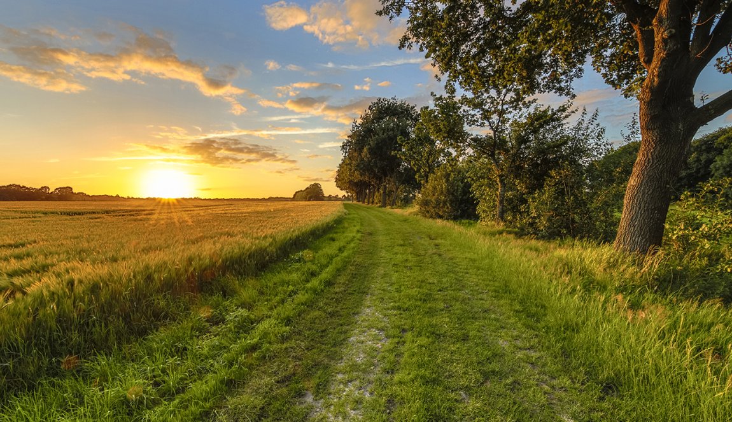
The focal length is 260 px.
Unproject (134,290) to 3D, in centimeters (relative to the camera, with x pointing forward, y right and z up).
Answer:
(500, -442, -152)

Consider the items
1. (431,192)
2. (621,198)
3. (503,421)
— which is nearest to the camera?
(503,421)

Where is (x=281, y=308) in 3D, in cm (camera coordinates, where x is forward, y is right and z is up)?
(557, -181, -207)

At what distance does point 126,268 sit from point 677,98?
14.3 metres

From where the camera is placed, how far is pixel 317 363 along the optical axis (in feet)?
12.9

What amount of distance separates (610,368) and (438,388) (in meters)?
2.52

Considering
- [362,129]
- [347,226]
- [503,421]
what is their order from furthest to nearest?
[362,129] > [347,226] > [503,421]

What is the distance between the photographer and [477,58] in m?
10.3

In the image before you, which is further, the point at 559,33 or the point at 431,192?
the point at 431,192

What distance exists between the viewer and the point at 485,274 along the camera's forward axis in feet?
26.7

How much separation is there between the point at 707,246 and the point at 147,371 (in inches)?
443

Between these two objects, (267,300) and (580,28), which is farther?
(580,28)

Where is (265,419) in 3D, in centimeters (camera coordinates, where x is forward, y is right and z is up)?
(292, -112, -232)

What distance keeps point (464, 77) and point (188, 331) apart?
12.5 meters

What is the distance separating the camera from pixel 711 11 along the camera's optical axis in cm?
654

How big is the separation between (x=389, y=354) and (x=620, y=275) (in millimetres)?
6230

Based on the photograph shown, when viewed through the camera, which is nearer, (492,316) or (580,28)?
(492,316)

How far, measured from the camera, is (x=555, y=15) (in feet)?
25.8

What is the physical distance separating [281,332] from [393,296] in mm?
2863

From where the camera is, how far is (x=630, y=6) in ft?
24.9

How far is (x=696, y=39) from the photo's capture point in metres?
6.82

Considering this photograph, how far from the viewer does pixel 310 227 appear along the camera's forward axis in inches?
562

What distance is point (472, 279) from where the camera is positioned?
773cm
